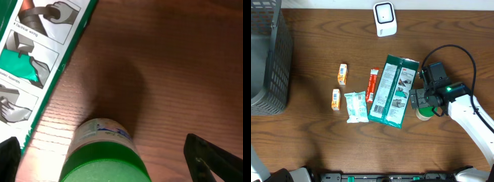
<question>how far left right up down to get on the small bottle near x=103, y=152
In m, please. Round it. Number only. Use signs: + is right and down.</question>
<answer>(0.00, 0.01)</answer>
